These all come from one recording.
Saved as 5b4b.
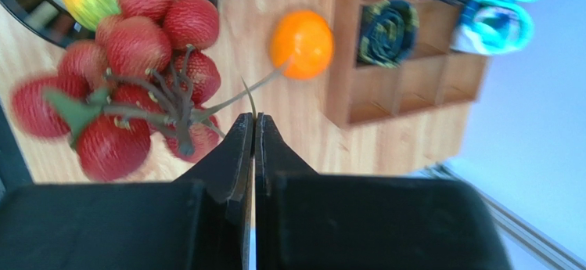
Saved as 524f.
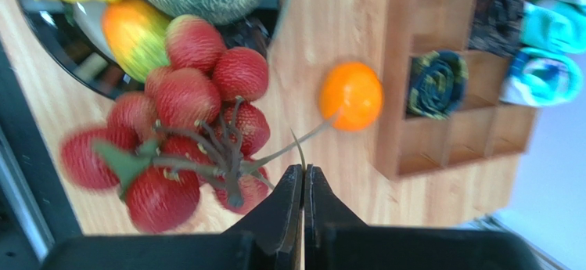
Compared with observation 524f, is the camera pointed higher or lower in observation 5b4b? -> lower
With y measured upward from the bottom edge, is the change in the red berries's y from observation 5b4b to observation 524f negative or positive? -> negative
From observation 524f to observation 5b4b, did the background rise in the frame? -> yes
